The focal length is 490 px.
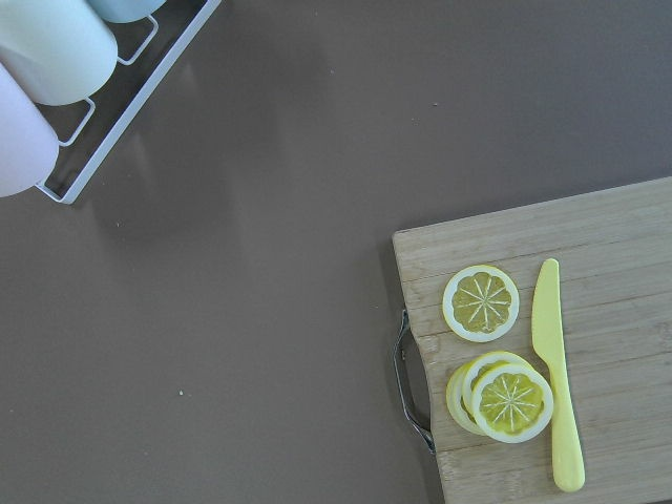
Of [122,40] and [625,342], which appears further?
[122,40]

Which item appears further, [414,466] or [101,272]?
[101,272]

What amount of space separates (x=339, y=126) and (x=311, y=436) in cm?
25.8

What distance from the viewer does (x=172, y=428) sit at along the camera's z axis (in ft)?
1.345

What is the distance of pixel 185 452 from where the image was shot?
40.8 cm

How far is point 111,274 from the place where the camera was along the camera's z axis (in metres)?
0.420

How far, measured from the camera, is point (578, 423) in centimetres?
37.0

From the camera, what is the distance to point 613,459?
1.206 feet

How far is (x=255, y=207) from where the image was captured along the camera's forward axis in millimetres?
414

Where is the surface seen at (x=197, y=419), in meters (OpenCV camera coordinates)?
(-0.116, 0.138, 0.409)

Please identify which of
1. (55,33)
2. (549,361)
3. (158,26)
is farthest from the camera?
(158,26)

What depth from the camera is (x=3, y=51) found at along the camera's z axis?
0.293 metres

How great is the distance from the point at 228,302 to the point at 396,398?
16.0 cm

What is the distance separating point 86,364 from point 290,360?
6.95 inches

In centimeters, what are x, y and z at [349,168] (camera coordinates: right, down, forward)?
(1.1, -7.2, 40.9)

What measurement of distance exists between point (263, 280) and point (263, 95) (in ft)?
0.521

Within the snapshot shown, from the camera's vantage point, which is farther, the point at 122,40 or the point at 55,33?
the point at 122,40

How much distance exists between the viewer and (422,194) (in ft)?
1.323

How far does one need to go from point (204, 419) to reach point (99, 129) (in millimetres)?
265

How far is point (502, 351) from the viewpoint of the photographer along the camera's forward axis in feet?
1.211

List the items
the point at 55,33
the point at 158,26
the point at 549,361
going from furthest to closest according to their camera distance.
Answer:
the point at 158,26
the point at 549,361
the point at 55,33

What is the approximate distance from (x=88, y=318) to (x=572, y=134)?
1.422ft

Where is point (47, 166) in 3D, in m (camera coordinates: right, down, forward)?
(-0.200, -0.061, 0.337)
